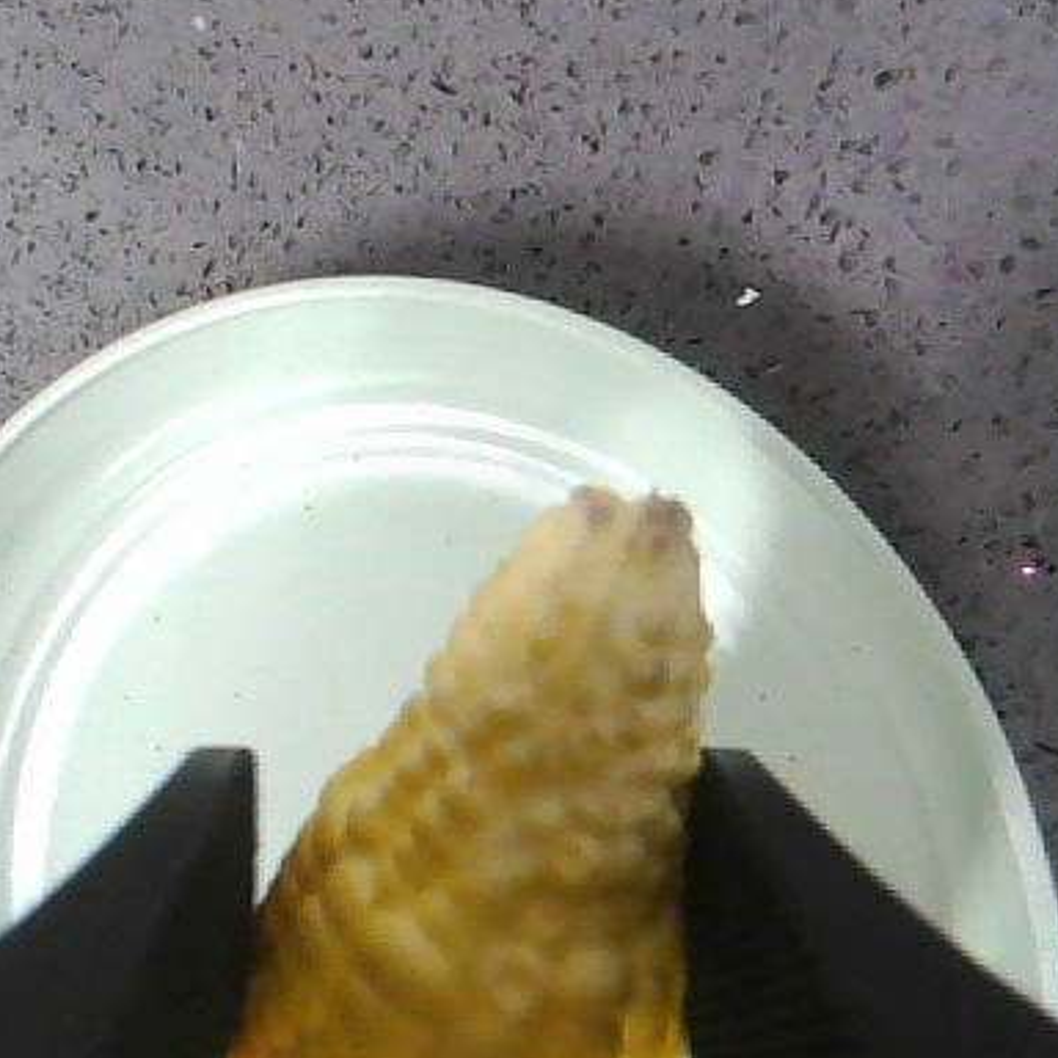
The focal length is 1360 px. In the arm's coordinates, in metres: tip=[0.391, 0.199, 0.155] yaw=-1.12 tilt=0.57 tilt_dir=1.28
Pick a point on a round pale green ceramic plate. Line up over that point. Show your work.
Round pale green ceramic plate: at (235, 524)
Going straight down, the gripper lands at: (473, 845)
Error right in the picture ≈ -0.080 m
Error up in the picture ≈ 0.026 m
Picture right, in the arm's axes = (cos(yaw), sin(yaw)) = (cos(-1.12), sin(-1.12)) = (0.436, -0.900)
Picture up, in the arm's axes = (-sin(yaw), cos(yaw)) = (0.900, 0.436)
Move = error right · picture right + error up · picture up = -0.080 · (0.436, -0.900) + 0.026 · (0.900, 0.436) = (-0.011, 0.083) m
Target = tip + move = (0.391, 0.199) + (-0.011, 0.083) = (0.380, 0.282) m
Distance to move = √((-0.011)² + 0.083²) = 0.084 m
Lined up to begin with (within 0.02 m)? 0.084 ≥ 0.02, so no
